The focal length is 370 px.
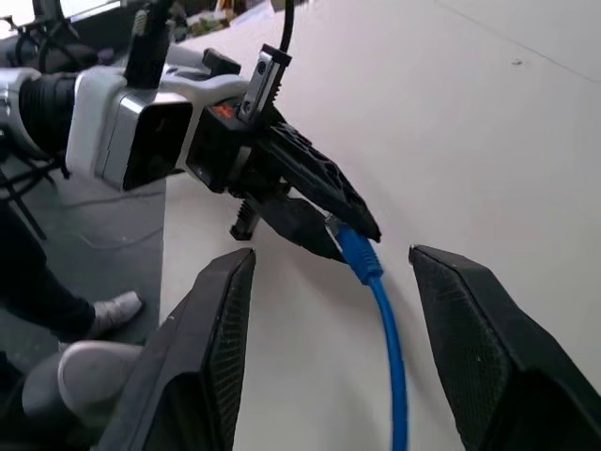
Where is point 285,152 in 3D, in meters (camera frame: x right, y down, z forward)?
(-0.005, -0.035, 0.181)

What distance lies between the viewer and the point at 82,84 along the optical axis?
6.05 inches

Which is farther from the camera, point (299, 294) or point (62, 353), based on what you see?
point (62, 353)

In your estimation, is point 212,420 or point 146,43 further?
point 146,43

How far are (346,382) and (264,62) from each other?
6.23 inches

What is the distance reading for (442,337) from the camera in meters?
0.08

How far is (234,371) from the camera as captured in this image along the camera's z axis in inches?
2.83

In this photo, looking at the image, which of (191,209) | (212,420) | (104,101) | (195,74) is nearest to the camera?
(212,420)

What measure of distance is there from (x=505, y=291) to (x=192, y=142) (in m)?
0.16

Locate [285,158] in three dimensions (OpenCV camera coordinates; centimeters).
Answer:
(-0.5, -3.2, 17.8)

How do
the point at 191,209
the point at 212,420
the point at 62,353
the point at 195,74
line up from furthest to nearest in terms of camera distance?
the point at 62,353
the point at 191,209
the point at 195,74
the point at 212,420

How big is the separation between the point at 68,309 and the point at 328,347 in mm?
1063

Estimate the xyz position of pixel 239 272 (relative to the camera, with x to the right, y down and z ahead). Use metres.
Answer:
(-0.012, 0.010, 0.082)

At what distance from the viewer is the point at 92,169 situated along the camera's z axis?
0.16 meters

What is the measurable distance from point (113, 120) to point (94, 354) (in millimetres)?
334

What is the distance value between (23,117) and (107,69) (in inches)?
5.36

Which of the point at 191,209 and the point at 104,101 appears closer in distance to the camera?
the point at 104,101

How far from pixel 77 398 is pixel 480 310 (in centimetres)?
40.9

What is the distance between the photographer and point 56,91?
237 millimetres

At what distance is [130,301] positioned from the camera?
1.11 meters

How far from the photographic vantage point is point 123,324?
1.10 meters

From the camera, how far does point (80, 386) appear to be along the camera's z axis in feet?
1.19

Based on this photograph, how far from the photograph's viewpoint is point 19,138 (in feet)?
0.84
